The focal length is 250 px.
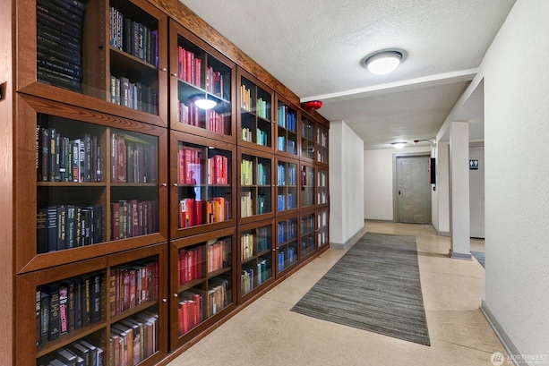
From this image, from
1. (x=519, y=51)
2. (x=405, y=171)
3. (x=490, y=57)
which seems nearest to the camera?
(x=519, y=51)

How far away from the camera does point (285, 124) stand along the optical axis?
3.37 metres

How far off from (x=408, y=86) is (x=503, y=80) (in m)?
1.15

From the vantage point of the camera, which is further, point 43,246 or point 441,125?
point 441,125

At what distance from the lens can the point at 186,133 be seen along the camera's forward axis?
185 centimetres

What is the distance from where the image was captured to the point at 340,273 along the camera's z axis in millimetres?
3499

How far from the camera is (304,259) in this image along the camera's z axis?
389 centimetres

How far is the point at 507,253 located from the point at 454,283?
1508 millimetres

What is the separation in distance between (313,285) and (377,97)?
2.68 meters

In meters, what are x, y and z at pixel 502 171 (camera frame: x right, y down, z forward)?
(1.76, -0.09, 1.97)

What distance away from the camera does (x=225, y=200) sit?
2277 mm

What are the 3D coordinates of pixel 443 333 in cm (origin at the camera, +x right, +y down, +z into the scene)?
(139, 124, 209)

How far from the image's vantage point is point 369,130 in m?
5.62

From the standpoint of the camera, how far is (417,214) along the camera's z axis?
786 cm

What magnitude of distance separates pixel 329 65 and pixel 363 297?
8.27 feet

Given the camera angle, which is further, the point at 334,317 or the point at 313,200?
the point at 313,200

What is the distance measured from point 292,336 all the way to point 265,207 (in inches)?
52.0

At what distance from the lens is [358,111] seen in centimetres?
424

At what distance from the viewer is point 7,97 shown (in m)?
1.07

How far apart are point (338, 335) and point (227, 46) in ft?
8.68

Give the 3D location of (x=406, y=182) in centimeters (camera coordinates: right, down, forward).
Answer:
(414, -2, 798)

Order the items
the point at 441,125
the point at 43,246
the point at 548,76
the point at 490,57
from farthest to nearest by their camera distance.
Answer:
the point at 441,125 → the point at 490,57 → the point at 548,76 → the point at 43,246

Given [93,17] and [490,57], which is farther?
[490,57]
